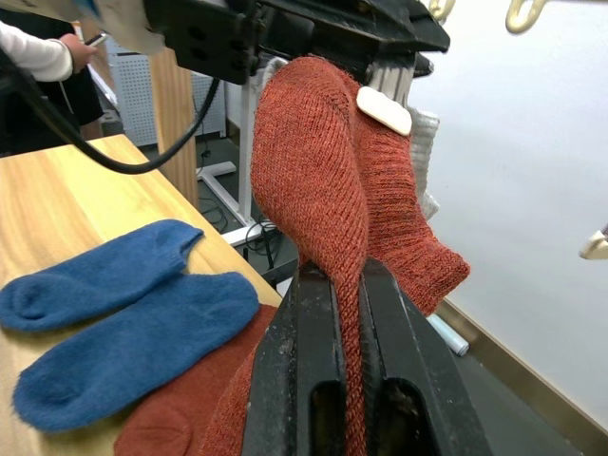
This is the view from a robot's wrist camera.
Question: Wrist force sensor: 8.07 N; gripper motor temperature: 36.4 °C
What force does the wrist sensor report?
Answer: 8.07 N

Question: Now determine: the surface at 361,197 or the surface at 184,340, which is farther from the camera?
Answer: the surface at 184,340

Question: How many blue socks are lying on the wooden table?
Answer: Two

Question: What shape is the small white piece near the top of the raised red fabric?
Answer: It is a flat oblong with rounded ends.

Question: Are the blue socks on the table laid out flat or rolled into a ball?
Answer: Laid out flat

